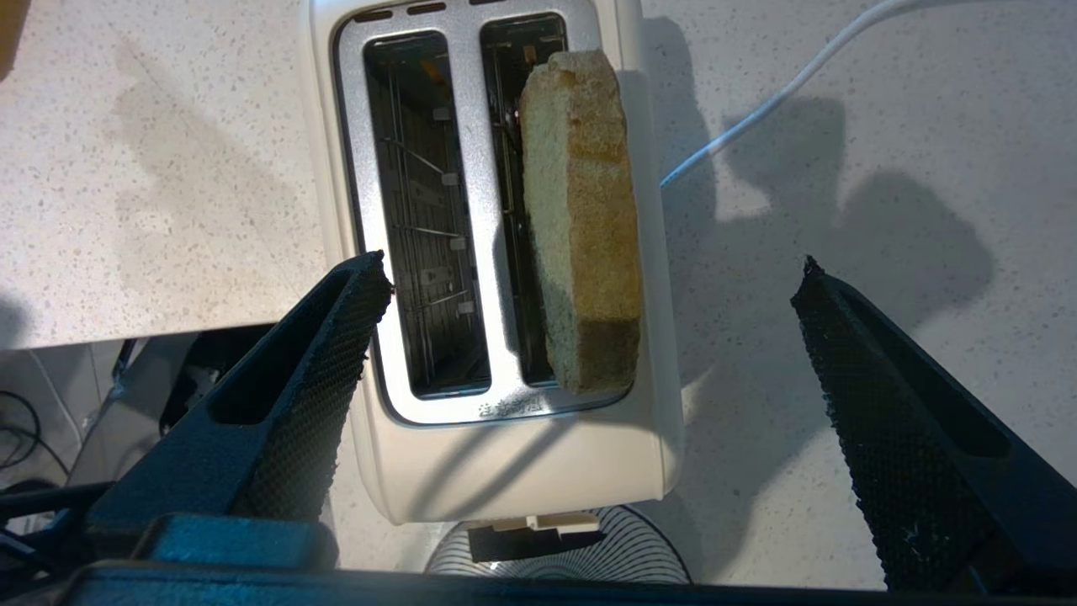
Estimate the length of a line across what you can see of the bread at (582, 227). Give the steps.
Actual span ≈ 8.8 cm
Opposite edges: (561, 52), (602, 393)
Span in pixels = √((602 - 561)² + (393 - 52)²) = 343 px
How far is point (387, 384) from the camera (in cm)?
20.3
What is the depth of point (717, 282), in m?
0.358
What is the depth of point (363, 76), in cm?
19.3
